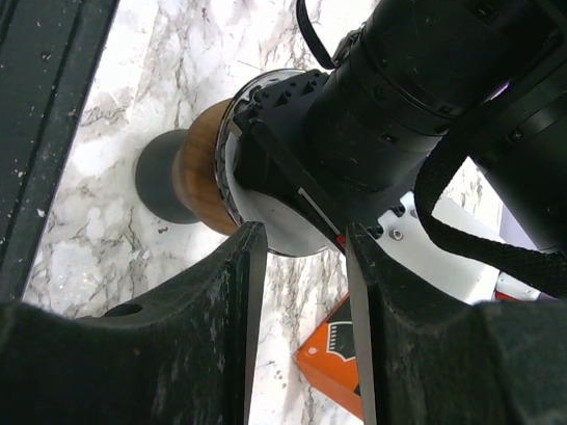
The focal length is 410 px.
In this image, how far are the gripper's fingertips from the marble located at (x=205, y=20) (inches)? Tell me briefly.
Answer:
Something like 13.4 in.
